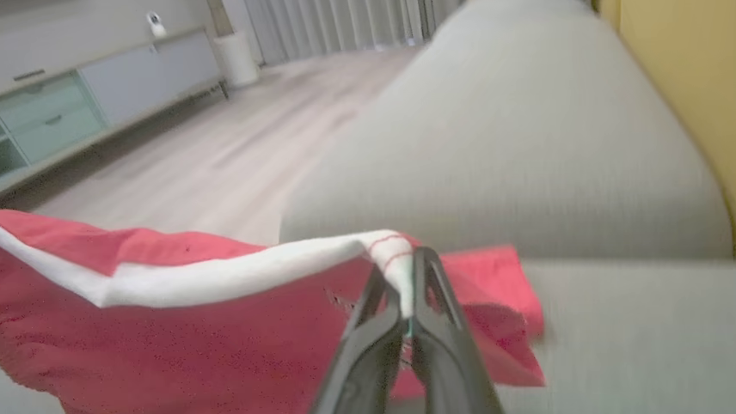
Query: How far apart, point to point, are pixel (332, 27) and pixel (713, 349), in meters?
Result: approximately 3.95m
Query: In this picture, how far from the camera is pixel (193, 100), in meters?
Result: approximately 3.39m
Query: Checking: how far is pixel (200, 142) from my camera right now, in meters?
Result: approximately 2.32m
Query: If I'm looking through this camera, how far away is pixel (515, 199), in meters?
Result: approximately 0.47m
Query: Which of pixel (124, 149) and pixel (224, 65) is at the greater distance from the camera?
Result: pixel (224, 65)
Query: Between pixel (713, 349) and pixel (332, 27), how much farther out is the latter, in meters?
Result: approximately 3.56m
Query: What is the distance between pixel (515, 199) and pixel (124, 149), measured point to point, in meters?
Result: approximately 2.62m
